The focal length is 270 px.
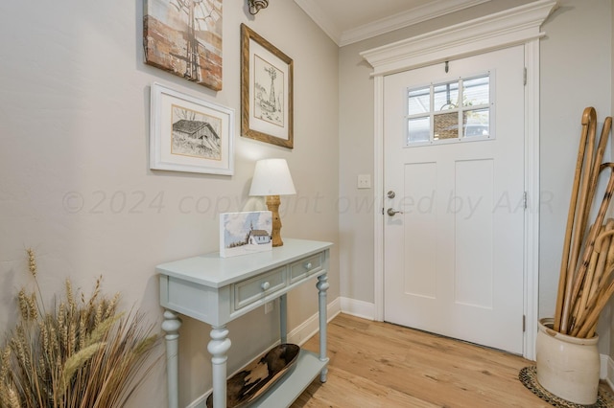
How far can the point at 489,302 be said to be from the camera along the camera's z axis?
1.85 meters

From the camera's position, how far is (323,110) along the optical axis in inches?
85.8

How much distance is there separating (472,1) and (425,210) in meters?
1.48

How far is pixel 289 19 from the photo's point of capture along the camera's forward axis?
5.91 feet

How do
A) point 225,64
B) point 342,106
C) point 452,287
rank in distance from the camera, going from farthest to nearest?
1. point 342,106
2. point 452,287
3. point 225,64

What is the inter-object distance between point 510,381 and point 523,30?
2.12 meters

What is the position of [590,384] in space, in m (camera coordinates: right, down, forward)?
(1.39, 0.89, 1.32)

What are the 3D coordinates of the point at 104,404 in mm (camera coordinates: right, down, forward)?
(-596, 590, 790)

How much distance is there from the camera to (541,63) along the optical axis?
167cm

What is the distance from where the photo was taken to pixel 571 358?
1.34 metres

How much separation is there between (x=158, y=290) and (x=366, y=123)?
1.91 meters

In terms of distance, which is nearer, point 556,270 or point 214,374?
point 214,374

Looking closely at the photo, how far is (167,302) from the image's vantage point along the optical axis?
1053 mm

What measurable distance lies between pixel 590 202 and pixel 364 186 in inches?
53.2

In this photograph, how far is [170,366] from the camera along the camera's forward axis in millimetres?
1080

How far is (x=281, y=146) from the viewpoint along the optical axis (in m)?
1.73

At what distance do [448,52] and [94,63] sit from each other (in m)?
2.08

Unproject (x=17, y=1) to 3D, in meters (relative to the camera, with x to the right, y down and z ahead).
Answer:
(-0.82, -0.57, 0.76)

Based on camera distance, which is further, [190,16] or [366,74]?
[366,74]

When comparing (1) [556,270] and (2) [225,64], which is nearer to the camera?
(2) [225,64]

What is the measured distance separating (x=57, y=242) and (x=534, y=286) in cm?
242

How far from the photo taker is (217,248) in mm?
1342

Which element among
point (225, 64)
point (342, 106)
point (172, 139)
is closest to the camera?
point (172, 139)
